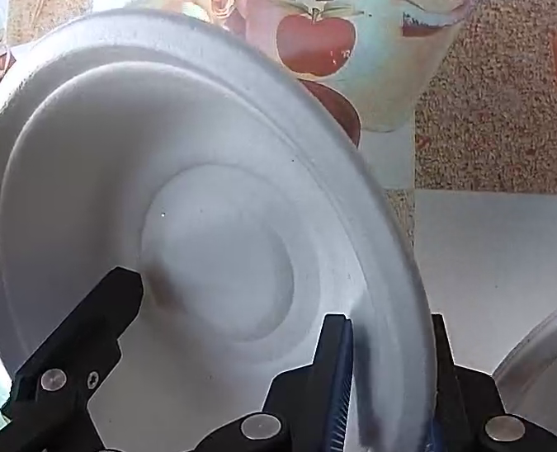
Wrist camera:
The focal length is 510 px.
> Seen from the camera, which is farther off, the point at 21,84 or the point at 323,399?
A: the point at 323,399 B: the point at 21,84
B
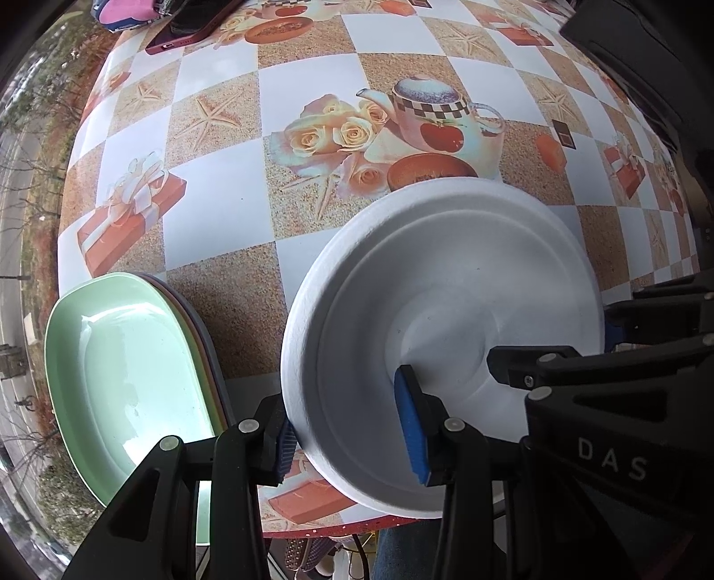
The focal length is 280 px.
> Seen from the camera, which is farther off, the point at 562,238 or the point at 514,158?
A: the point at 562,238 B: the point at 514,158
B
